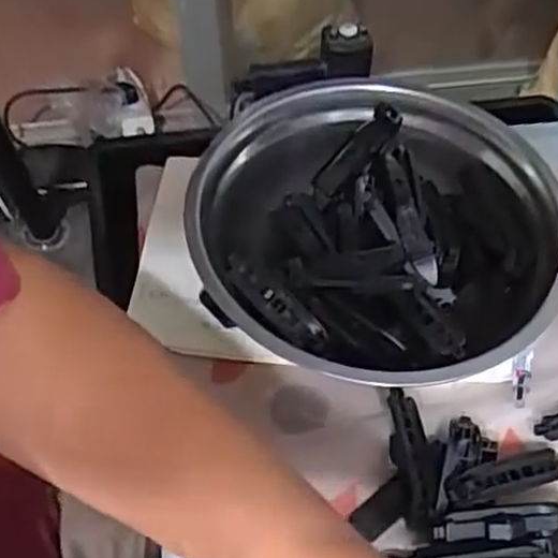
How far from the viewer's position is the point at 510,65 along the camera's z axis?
1.285 m

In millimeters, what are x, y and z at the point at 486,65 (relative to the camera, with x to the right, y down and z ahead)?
(355, -348, 1298)

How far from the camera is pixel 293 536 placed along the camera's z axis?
21.4cm

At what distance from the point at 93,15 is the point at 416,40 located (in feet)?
1.927

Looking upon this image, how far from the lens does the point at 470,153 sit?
457mm

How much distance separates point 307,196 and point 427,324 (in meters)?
0.126

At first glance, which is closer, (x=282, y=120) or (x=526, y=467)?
(x=526, y=467)

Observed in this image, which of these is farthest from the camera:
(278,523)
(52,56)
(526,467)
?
(52,56)

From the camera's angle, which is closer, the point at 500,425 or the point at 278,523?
the point at 278,523

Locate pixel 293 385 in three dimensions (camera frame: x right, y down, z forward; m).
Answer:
(0.009, 0.063, 0.418)

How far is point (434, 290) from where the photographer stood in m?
0.405

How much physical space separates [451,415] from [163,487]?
0.637 ft

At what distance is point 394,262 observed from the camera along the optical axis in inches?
15.35

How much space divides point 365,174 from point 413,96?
59mm

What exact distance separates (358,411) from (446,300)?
0.079 metres

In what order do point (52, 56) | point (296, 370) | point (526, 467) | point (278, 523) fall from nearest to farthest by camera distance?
1. point (278, 523)
2. point (526, 467)
3. point (296, 370)
4. point (52, 56)

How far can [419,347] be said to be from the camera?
1.235 feet

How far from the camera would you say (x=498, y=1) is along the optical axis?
49.08 inches

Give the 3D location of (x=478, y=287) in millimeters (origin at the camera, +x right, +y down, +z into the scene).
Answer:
(115, 6, 419)

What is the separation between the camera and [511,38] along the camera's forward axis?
4.231ft

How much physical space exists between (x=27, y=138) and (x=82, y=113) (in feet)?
0.413

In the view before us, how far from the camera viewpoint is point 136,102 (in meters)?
1.289
